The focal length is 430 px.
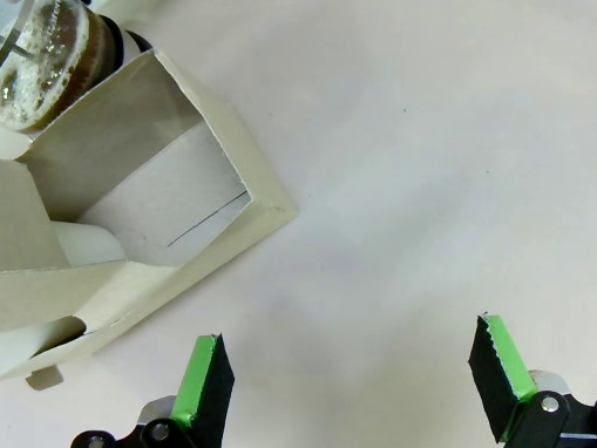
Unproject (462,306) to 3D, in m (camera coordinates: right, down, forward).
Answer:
(0.093, 0.047, 0.225)

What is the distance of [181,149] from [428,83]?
161mm

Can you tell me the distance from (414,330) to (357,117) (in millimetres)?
129

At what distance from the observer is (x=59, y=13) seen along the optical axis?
17.0 centimetres

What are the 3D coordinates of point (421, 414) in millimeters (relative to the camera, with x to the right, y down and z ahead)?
(71, 112, 224)

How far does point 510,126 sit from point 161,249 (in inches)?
9.08

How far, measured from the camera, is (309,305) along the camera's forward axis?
0.24 meters

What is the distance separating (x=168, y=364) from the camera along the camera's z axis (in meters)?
0.26

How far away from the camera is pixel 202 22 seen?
27.4 cm

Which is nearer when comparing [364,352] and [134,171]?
[364,352]

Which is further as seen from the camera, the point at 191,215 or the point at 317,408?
the point at 191,215

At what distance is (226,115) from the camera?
22.1 cm

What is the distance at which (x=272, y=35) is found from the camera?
0.26 meters

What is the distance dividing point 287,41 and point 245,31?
1.26 inches

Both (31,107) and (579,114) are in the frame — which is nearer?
(31,107)

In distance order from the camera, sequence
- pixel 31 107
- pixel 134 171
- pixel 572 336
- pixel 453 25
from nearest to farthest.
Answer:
pixel 31 107 < pixel 572 336 < pixel 453 25 < pixel 134 171

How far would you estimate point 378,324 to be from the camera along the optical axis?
0.23 metres

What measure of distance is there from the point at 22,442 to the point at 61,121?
291 millimetres

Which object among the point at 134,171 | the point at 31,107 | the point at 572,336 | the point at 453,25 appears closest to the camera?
the point at 31,107

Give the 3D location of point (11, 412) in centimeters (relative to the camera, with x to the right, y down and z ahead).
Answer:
(-25.6, 16.2, 28.7)

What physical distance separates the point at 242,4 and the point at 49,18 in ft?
0.47

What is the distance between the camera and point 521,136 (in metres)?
0.23

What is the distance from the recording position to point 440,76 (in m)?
0.24
